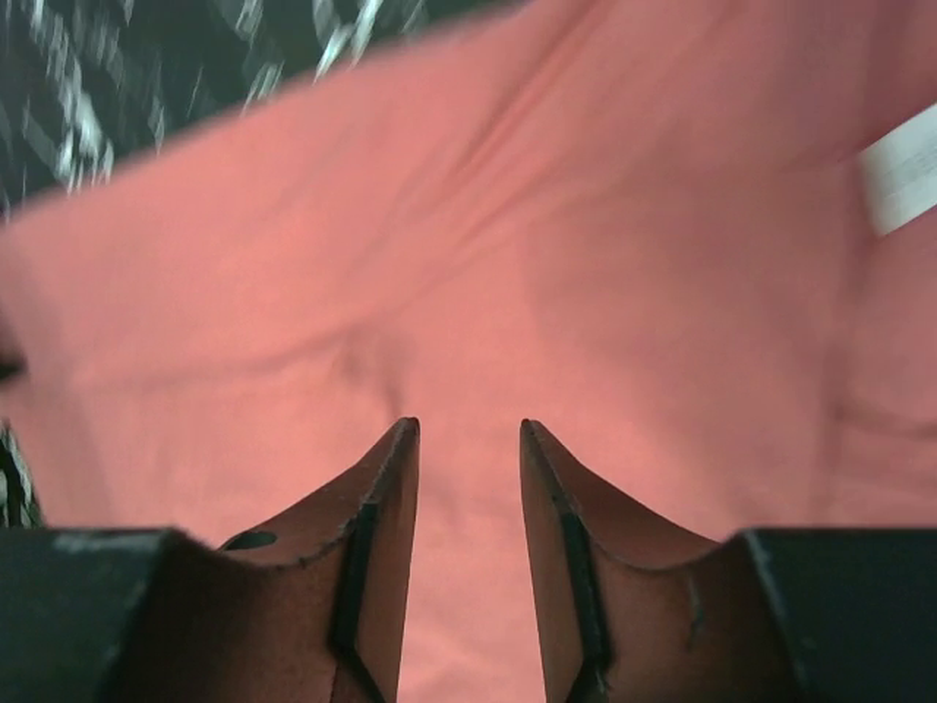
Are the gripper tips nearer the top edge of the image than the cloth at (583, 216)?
no
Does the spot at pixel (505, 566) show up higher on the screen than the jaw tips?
no
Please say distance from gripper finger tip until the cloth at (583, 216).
~113 millimeters
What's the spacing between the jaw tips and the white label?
~156 millimeters
